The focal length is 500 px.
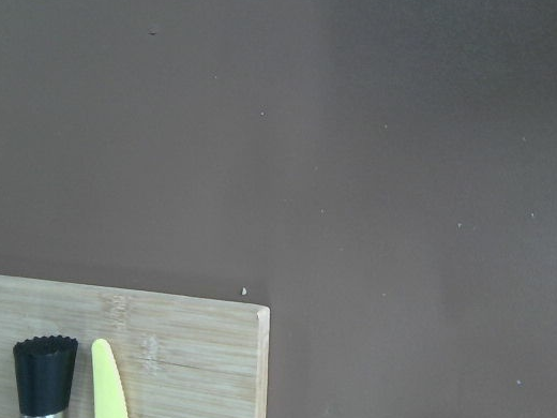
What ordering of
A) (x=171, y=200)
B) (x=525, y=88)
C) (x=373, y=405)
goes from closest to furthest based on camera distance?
(x=525, y=88)
(x=373, y=405)
(x=171, y=200)

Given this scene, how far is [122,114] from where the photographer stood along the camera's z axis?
299mm

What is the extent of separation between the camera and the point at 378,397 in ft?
0.829

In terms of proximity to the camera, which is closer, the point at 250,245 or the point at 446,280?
the point at 446,280

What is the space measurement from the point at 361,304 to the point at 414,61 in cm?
12.6

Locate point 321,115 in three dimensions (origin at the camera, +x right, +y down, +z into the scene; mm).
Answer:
(23, -50, 262)

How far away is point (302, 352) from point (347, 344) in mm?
25

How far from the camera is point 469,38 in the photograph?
9.42 inches

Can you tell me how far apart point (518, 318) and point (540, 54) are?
12.5cm

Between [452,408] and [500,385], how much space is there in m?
0.026

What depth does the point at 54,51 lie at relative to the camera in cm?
31.4

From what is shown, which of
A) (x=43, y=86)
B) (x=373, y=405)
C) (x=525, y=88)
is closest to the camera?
(x=525, y=88)

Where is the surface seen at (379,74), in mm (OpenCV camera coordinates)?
(52, -69, 252)

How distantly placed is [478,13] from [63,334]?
0.283 m

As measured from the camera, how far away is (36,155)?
318 mm

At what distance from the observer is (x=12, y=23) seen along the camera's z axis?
1.065ft

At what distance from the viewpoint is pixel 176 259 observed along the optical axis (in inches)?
11.33

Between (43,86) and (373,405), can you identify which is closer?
(373,405)

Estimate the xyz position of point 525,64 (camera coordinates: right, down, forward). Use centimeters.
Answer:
(11.7, -6.8, 23.2)

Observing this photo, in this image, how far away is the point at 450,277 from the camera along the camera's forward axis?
0.242 meters

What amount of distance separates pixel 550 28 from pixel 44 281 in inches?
12.13

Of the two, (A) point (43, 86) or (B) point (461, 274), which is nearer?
(B) point (461, 274)

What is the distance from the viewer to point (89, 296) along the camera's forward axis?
0.939ft
